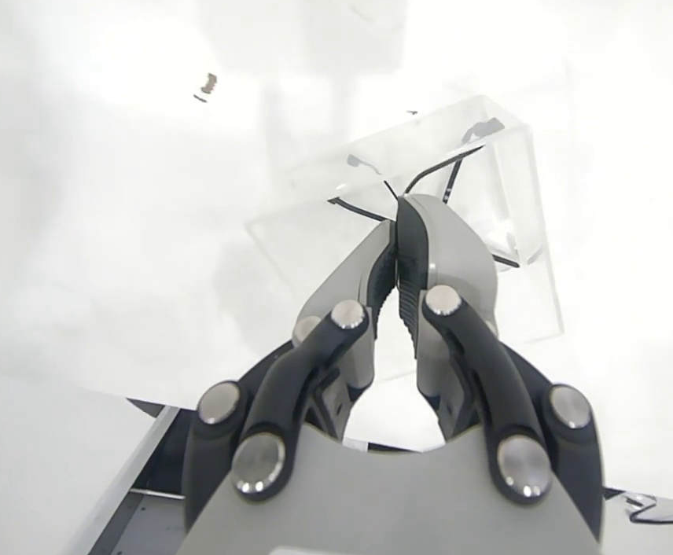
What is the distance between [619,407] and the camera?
23.6cm

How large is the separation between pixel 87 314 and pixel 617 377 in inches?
12.50

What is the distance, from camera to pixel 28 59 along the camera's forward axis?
134 mm

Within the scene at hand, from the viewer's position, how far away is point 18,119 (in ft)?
0.491

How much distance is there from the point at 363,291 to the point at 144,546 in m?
0.655

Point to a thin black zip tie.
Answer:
(459, 158)

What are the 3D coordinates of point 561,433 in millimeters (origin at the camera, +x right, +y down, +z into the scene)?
(42, 28, 64)

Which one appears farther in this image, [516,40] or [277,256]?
[277,256]

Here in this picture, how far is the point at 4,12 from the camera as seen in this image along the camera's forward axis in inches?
4.90

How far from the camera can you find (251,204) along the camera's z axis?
0.163 m

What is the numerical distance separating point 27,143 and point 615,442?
397 millimetres

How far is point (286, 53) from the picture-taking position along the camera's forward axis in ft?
0.391

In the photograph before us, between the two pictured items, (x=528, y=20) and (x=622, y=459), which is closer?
(x=528, y=20)

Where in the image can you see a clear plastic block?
(490, 143)

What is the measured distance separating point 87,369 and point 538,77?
0.287 m

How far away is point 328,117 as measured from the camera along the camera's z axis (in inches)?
5.21

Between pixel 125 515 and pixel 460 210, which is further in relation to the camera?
pixel 125 515

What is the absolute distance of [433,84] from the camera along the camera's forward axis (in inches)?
4.64

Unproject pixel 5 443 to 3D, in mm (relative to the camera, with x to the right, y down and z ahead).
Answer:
(-1186, 575, 1660)
